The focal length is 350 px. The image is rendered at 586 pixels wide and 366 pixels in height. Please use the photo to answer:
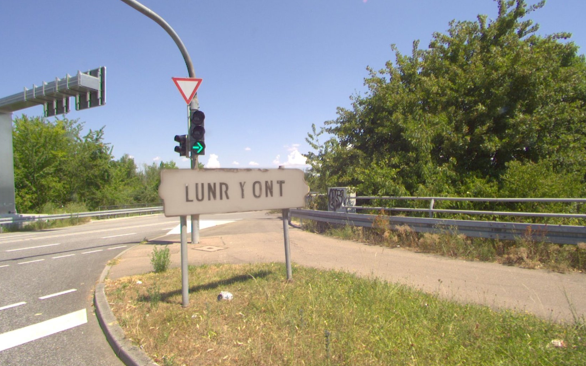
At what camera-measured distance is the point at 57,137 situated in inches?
1171

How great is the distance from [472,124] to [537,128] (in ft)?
6.34

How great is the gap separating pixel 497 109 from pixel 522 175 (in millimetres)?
2349

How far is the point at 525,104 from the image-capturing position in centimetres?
924

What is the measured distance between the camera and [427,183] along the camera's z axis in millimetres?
8750

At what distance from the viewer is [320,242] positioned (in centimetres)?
862

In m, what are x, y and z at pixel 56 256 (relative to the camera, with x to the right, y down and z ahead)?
(-5.80, 1.74, 8.39)

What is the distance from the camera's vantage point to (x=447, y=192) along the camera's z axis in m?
7.79

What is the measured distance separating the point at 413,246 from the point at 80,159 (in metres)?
31.0

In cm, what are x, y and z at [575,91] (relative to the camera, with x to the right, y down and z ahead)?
(825, -256, 1036)

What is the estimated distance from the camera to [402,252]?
23.8ft

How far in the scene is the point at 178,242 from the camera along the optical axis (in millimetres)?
9769

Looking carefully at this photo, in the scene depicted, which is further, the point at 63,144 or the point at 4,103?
the point at 63,144

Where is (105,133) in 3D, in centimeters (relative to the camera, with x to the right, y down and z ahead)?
(-1799, -458, 3306)

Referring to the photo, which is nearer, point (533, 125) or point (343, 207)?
point (533, 125)

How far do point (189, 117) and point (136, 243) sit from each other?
401 cm

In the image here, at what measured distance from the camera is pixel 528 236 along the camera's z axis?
6.00 meters

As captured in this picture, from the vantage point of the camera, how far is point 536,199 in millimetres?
7785

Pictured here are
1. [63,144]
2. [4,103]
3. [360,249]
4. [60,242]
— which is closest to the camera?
[360,249]

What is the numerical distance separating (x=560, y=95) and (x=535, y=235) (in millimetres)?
5998

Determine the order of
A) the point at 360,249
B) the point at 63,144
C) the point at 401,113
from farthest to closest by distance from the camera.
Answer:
the point at 63,144, the point at 401,113, the point at 360,249

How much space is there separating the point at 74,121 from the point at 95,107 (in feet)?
56.9

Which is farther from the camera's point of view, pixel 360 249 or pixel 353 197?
pixel 353 197
